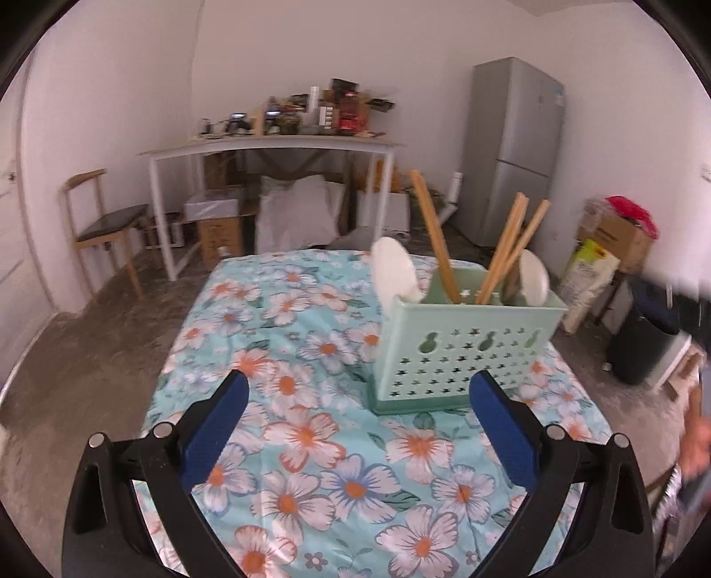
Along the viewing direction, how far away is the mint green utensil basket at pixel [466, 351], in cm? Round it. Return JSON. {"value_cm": 23}
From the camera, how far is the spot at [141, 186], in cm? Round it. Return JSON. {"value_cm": 140}
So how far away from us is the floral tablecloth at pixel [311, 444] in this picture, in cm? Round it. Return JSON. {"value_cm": 22}
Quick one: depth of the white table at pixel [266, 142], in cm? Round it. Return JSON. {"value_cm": 96}
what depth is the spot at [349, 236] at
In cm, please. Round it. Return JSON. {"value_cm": 140}
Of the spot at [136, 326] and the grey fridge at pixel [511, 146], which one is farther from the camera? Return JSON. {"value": "grey fridge at pixel [511, 146]"}
